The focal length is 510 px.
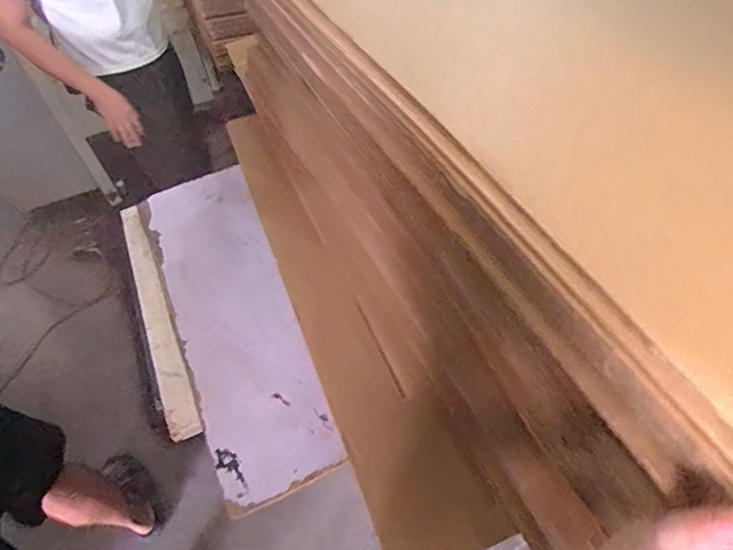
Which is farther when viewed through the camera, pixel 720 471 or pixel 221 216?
pixel 221 216

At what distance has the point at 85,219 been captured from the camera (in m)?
2.171

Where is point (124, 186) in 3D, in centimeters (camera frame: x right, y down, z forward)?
(-100.5, -36.8, 209.9)

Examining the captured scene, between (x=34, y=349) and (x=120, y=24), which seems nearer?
(x=120, y=24)

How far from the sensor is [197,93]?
196.3 centimetres

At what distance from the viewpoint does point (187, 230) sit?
1.086 metres

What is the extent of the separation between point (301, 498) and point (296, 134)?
39.87 inches

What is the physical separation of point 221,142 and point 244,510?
65.75 inches

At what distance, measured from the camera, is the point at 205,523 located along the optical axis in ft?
4.759

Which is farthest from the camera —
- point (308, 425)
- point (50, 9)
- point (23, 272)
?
point (23, 272)

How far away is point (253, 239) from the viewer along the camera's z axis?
106.0 centimetres

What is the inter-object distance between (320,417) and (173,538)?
2.952ft

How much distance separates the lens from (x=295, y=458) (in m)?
0.791

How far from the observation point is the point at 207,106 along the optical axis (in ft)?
6.511

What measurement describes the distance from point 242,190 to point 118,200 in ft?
4.180

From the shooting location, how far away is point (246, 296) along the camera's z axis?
0.988 meters

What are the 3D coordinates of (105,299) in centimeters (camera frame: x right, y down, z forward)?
(-107.4, 9.9, 208.0)

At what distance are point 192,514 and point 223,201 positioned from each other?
3.011ft

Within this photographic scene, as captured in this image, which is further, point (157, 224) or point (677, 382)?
point (157, 224)

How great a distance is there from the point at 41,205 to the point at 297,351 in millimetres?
1743

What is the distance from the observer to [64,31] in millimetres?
1364

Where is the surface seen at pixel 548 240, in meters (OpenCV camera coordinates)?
(0.077, -0.015, 0.215)

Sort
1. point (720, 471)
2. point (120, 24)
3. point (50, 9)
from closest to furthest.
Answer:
point (720, 471) < point (50, 9) < point (120, 24)
